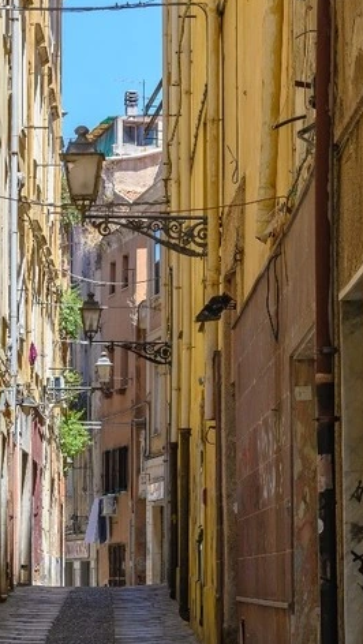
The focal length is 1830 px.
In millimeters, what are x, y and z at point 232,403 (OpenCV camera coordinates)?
(424, 673, 15128)

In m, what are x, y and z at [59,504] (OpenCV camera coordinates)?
(-3.02, 4.51, 45.06)

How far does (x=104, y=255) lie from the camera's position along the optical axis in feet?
191

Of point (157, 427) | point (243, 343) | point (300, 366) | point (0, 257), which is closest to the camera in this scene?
point (300, 366)

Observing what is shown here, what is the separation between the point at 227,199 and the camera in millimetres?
15824

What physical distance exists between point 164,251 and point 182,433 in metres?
11.3

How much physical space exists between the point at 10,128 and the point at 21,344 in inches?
167

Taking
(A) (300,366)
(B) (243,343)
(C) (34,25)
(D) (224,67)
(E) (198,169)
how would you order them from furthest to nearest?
1. (C) (34,25)
2. (E) (198,169)
3. (D) (224,67)
4. (B) (243,343)
5. (A) (300,366)

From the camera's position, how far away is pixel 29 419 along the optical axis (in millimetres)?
31004

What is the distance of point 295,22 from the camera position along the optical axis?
1000 centimetres

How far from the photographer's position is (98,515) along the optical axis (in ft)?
174

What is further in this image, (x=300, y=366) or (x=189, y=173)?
(x=189, y=173)

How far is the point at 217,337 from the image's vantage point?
634 inches

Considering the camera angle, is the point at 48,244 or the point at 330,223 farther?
the point at 48,244

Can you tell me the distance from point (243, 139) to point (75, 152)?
9.15ft

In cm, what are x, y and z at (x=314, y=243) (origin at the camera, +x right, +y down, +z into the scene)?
(60, -35, 822)

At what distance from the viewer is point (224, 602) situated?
47.6ft

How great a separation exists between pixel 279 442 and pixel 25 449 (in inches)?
793

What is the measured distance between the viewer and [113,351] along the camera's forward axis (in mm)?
51899

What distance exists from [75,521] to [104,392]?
1510 centimetres

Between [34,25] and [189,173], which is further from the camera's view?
[34,25]

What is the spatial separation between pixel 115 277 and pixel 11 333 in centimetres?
3095

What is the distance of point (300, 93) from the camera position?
9651 millimetres
